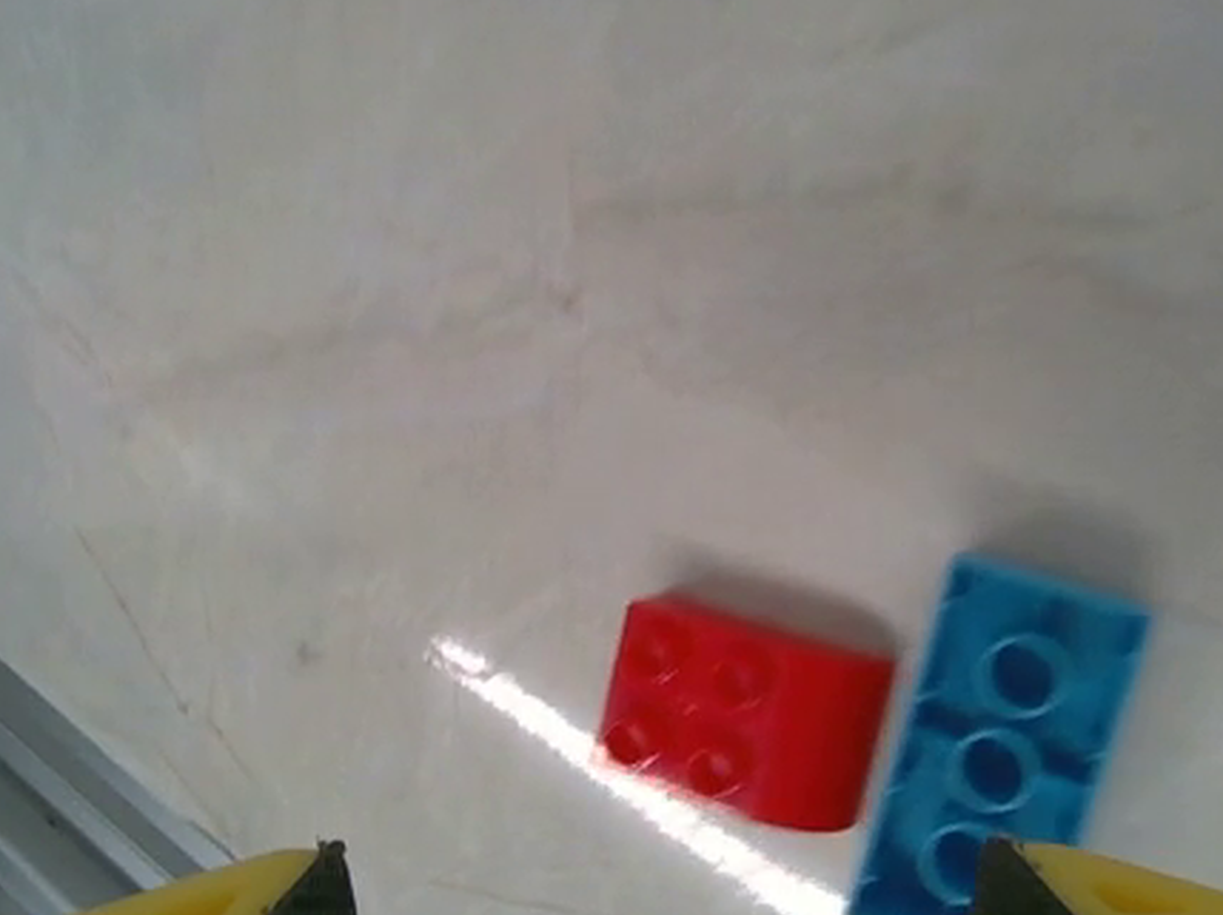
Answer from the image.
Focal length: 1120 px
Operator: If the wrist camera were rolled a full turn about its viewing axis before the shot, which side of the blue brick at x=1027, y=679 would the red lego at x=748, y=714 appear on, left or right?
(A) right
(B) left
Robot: B
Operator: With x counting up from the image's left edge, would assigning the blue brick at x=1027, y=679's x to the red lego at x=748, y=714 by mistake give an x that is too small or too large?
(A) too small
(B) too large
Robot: B
